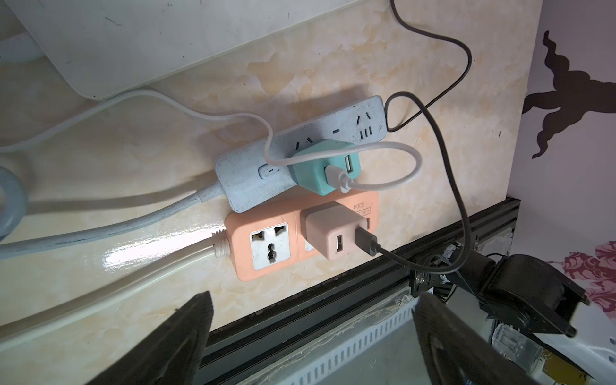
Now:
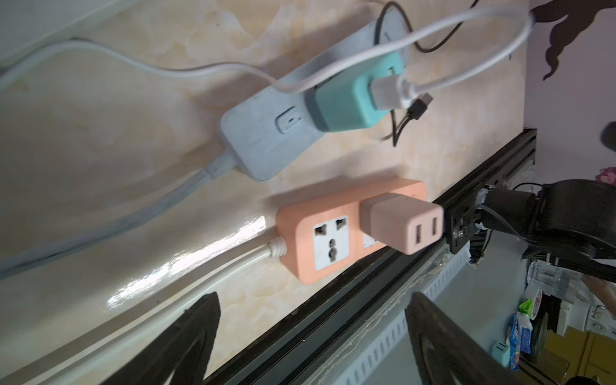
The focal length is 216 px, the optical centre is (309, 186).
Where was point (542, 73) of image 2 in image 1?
[531, 152]
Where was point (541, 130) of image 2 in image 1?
[524, 202]
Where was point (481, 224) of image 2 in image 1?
[445, 276]
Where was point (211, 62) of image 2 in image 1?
[233, 110]
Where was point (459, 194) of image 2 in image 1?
[428, 244]
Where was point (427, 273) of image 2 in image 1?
[384, 308]
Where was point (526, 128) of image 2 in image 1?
[509, 197]
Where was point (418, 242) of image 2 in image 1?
moved
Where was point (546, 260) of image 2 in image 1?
[508, 324]
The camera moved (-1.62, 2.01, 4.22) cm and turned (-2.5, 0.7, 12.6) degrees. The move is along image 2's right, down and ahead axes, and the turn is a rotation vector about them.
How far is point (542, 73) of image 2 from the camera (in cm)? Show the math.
Match in image 1: (531, 152)
Lens distortion: small, but non-square pixels can throw off triangulation
Estimated depth ≈ 46.8 cm
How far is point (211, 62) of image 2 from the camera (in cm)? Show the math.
Match in image 1: (233, 110)
Lens distortion: small, but non-square pixels can throw off triangulation
Estimated depth ≈ 13.1 cm
